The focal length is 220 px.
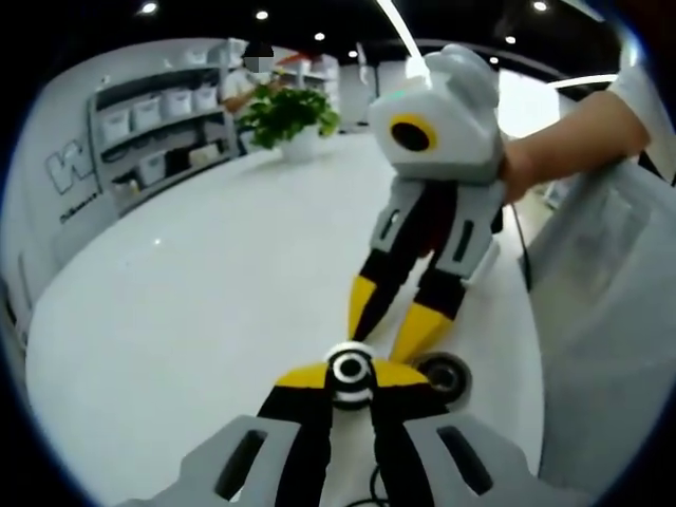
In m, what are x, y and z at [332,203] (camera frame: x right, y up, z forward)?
(-0.022, 0.097, 0.374)

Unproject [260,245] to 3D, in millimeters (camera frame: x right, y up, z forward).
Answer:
(-110, 19, 277)

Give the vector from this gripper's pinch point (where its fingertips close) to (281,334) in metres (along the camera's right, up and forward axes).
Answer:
(-0.054, 0.000, 0.050)

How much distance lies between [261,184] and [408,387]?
1.853 ft

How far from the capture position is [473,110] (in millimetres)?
86

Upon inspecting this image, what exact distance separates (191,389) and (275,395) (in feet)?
0.365

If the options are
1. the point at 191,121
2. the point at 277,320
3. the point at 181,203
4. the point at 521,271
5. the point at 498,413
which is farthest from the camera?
the point at 191,121

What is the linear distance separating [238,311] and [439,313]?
16.7 centimetres

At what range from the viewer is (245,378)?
132mm

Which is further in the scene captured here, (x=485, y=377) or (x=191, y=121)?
(x=191, y=121)

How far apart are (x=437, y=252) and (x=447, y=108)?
81mm

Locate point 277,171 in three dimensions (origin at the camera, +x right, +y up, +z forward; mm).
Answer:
(-211, 275, 639)

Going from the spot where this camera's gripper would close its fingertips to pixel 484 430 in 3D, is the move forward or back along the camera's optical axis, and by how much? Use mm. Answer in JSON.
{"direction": "back", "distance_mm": 73}

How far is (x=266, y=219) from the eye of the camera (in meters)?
0.343

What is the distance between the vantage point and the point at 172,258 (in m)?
0.270

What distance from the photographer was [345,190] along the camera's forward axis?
42.4cm

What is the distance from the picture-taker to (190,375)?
0.128m

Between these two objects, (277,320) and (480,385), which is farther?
(277,320)

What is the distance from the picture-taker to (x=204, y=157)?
182.5 centimetres

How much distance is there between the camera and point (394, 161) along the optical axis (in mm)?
139

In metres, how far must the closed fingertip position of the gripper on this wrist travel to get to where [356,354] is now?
0.012

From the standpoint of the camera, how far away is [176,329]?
0.165 m

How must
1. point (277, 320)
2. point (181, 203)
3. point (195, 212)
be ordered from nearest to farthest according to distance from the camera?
point (277, 320) → point (195, 212) → point (181, 203)

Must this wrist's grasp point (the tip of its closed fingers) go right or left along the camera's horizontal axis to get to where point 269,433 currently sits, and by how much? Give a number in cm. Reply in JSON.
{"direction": "left", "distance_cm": 2.6}

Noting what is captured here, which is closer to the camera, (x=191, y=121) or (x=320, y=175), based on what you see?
(x=320, y=175)

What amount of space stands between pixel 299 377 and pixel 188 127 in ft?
9.594

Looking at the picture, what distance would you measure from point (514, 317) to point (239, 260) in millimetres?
301
